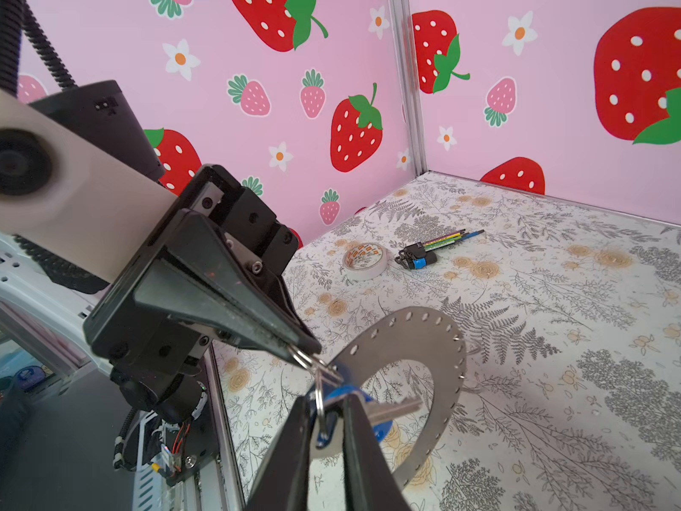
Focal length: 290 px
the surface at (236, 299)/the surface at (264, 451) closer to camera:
The surface at (236, 299)
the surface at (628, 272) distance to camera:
42.8 cm
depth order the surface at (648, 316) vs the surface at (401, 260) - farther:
The surface at (401, 260)
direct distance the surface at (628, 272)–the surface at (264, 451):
55.2 cm
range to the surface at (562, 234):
51.8 cm
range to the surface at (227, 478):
36.1 cm
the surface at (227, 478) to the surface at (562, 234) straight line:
62.6 cm
